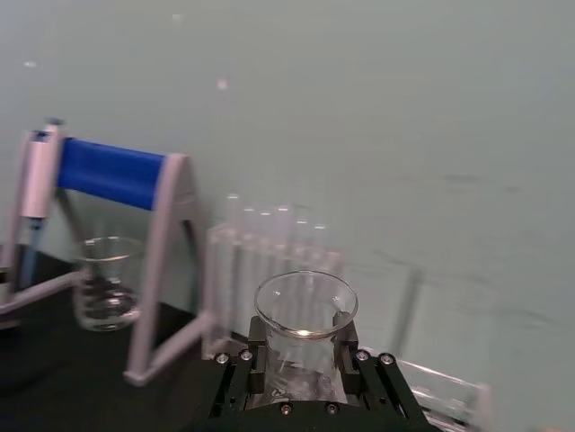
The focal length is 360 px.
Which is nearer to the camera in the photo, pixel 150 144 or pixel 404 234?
pixel 404 234

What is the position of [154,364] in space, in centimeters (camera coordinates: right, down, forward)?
(-16.6, 18.7, 44.5)

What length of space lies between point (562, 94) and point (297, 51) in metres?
0.265

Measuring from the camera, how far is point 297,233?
0.409 meters

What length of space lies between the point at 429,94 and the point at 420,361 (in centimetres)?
30.8

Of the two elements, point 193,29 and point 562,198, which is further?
point 193,29

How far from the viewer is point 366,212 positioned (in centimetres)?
41.7

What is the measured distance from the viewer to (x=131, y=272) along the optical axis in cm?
51.7

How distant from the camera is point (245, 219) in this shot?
43.1 cm

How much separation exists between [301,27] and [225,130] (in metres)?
0.161

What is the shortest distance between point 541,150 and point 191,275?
1.599 ft

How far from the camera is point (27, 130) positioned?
683mm

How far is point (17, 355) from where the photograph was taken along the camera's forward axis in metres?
0.451

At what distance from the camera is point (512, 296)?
1.202 feet

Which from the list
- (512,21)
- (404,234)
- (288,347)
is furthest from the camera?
(404,234)

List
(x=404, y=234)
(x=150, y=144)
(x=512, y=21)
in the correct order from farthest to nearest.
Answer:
(x=150, y=144) → (x=404, y=234) → (x=512, y=21)

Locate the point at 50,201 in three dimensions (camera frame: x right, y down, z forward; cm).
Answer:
(-32.7, -2.1, 48.9)

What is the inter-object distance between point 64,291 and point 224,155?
1.269 feet

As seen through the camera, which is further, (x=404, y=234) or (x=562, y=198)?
(x=404, y=234)

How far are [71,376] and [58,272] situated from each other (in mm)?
308

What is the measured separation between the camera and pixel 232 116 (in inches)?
18.51

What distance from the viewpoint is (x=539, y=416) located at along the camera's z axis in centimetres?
38.0

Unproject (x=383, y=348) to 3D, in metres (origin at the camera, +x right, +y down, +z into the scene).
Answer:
(0.123, 0.167, 0.444)
